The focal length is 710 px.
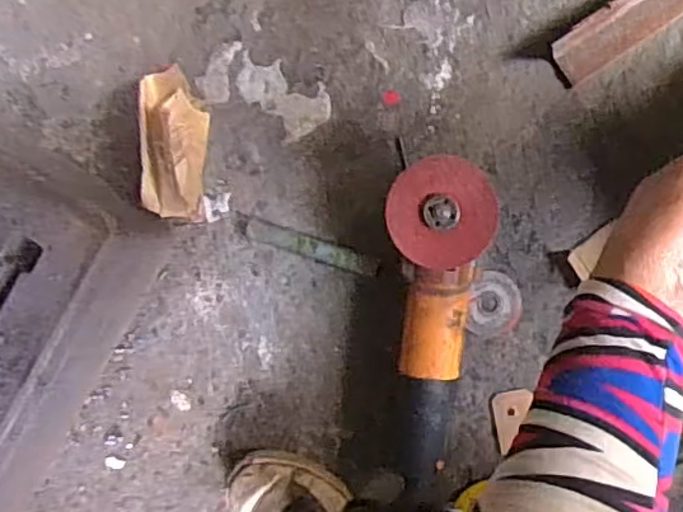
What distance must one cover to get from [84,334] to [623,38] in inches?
22.77

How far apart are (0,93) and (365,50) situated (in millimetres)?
377

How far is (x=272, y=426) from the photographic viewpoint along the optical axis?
720 mm

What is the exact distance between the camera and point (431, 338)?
0.62 m

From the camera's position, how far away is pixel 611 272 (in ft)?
1.05

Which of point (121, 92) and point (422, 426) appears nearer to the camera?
point (422, 426)

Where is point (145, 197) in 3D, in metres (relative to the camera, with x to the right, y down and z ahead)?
(-0.178, -0.054, 0.722)

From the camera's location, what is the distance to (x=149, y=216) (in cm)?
72.6

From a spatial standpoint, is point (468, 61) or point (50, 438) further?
point (50, 438)

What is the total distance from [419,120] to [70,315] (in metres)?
0.36

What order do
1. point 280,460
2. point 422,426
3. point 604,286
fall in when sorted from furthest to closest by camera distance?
point 280,460 > point 422,426 > point 604,286

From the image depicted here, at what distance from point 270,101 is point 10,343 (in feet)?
1.05

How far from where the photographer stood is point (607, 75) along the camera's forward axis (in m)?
0.65

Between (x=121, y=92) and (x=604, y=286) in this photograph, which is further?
(x=121, y=92)

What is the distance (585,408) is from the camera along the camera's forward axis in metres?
0.29

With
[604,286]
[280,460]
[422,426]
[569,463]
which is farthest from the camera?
[280,460]

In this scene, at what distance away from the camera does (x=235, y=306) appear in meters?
0.73

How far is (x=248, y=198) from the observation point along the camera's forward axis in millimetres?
729

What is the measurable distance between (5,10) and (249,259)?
354 millimetres

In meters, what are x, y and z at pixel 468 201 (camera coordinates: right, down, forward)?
(0.107, -0.045, 0.585)

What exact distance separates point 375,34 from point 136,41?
0.23 metres

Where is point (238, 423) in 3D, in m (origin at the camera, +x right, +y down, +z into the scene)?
(-0.097, 0.165, 0.728)

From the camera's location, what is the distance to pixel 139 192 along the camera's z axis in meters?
0.72
